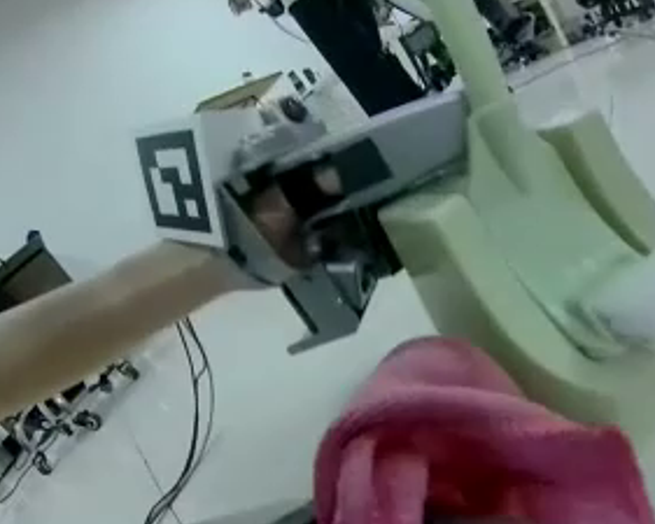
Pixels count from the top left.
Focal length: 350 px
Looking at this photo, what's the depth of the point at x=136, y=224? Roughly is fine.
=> 2371 millimeters
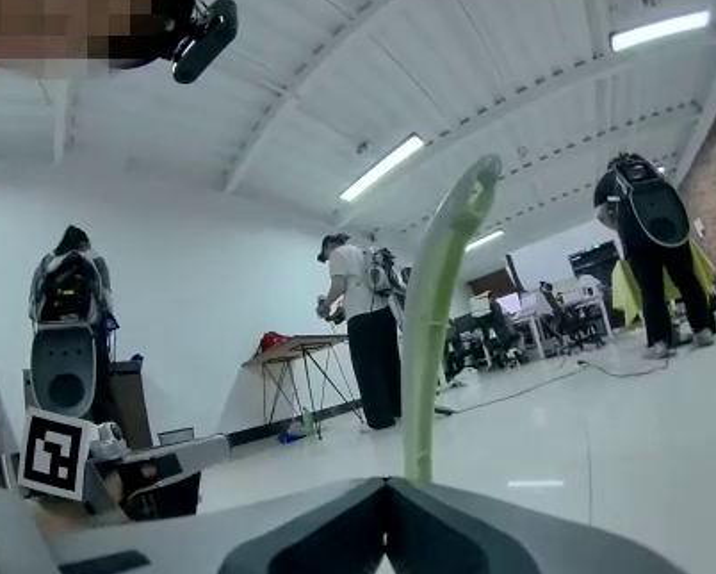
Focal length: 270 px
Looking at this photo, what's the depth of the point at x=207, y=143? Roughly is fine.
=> 2627 millimeters
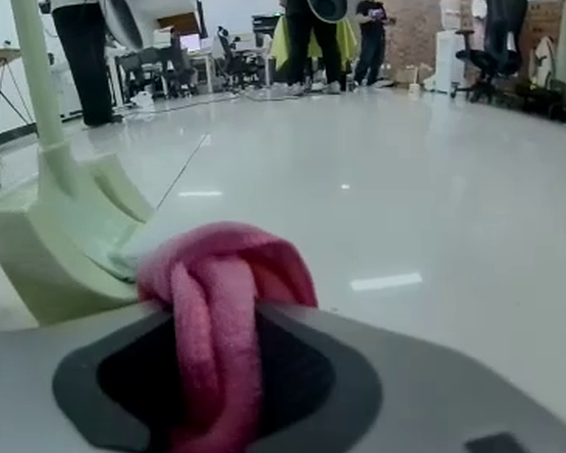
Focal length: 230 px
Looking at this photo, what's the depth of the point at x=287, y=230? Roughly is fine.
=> 278 millimeters
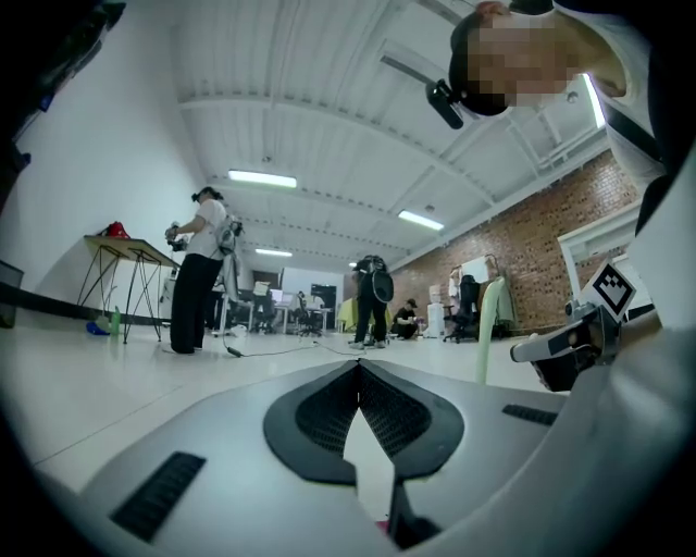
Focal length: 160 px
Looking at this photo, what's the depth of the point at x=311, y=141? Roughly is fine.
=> 2104 millimeters
